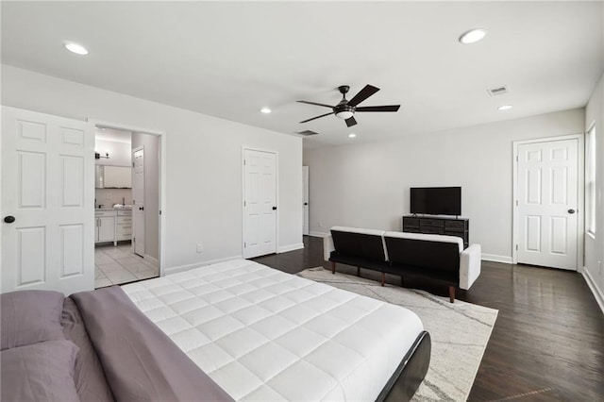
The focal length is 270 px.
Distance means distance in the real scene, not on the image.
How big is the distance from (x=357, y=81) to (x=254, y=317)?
2.76 m

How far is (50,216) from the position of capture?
9.69ft

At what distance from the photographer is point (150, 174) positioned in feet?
15.8

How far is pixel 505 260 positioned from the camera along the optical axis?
4844mm

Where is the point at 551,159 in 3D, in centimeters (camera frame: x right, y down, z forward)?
(410, -67, 441)

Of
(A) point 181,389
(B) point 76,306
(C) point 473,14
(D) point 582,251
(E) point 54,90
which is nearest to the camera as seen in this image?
(A) point 181,389

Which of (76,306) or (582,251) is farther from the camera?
(582,251)

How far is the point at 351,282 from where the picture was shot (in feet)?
12.3

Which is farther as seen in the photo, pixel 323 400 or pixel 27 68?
pixel 27 68

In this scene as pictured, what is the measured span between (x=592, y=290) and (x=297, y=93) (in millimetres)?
4491

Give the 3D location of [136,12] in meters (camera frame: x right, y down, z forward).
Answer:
(-1.22, -1.39, 1.98)

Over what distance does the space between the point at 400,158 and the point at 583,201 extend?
3.04 meters

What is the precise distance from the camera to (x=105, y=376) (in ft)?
3.37

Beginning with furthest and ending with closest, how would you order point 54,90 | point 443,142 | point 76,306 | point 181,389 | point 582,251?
point 443,142 → point 582,251 → point 54,90 → point 76,306 → point 181,389

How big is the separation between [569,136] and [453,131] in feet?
5.53

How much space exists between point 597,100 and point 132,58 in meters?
5.25

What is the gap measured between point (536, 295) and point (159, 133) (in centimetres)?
541

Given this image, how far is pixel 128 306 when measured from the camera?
1.55 metres

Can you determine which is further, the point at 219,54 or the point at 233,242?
the point at 233,242

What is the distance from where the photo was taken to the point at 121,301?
1.60 metres

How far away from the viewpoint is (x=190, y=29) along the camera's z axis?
2.19 meters

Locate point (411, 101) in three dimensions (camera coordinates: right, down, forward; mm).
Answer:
(1553, -1419, 3818)

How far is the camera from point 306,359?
3.76 feet
